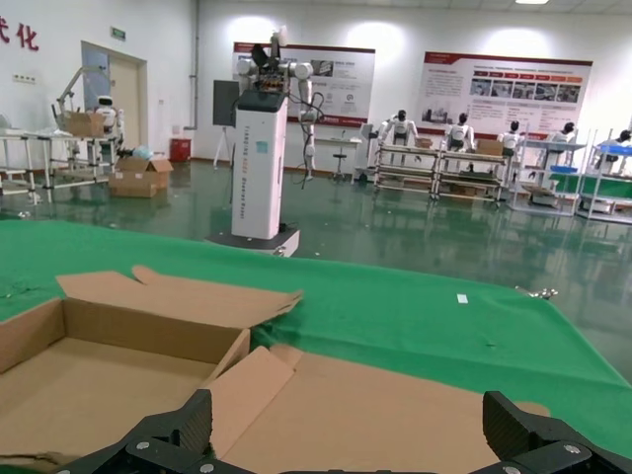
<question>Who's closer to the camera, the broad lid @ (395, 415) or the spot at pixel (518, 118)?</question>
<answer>The broad lid @ (395, 415).</answer>
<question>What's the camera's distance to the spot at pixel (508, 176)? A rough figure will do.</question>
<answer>About 5.9 m.</answer>
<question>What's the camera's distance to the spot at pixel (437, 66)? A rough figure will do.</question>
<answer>About 6.2 m.</answer>
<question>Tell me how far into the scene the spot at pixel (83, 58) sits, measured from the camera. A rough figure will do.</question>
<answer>About 5.3 m.</answer>
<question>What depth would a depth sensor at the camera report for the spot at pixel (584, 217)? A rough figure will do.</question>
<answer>About 5.5 m.</answer>
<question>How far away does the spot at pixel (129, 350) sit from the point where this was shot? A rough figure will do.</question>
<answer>About 0.5 m.</answer>
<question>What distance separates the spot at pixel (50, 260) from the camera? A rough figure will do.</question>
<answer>About 0.7 m.</answer>
